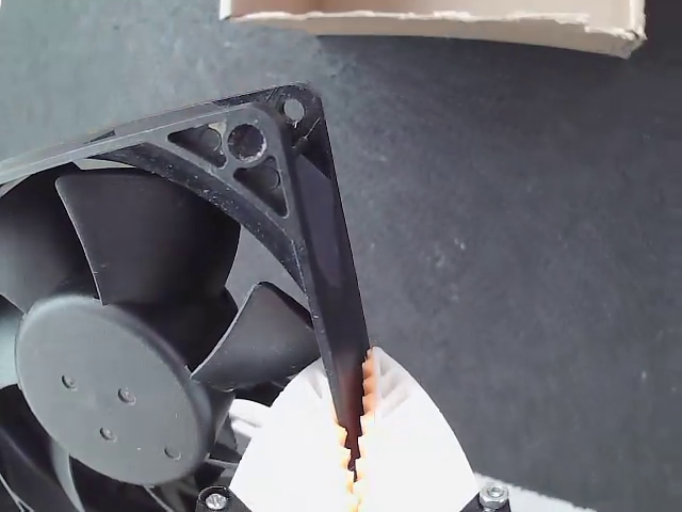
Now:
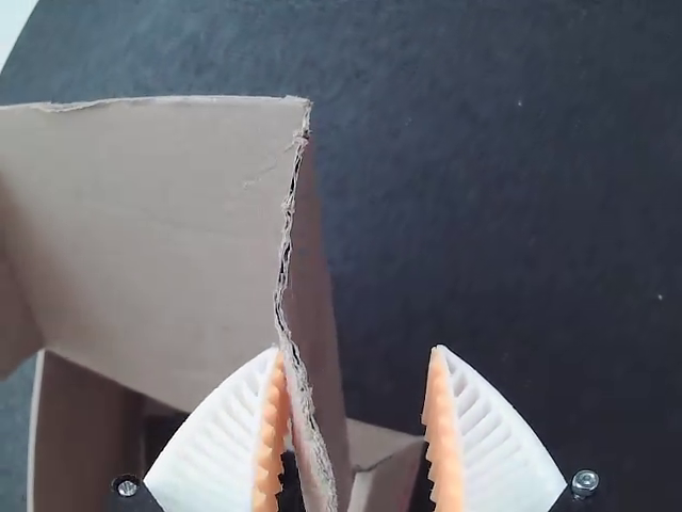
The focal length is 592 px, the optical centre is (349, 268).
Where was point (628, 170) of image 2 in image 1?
out of view
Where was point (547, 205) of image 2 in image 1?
out of view
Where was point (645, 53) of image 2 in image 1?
out of view
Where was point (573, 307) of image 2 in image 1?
out of view
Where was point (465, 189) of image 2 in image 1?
out of view
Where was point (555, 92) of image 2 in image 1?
out of view
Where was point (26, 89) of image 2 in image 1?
out of view
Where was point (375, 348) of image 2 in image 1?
out of view
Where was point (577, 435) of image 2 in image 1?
out of view
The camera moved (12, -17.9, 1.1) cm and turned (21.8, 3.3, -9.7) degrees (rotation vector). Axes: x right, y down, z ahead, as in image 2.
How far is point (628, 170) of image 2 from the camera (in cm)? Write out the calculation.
Same point in image 1: out of view, so can't triangulate
Estimated depth ≈ 26.0 cm
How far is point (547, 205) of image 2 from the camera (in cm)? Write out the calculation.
Same point in image 1: out of view, so can't triangulate
Estimated depth ≈ 27.3 cm
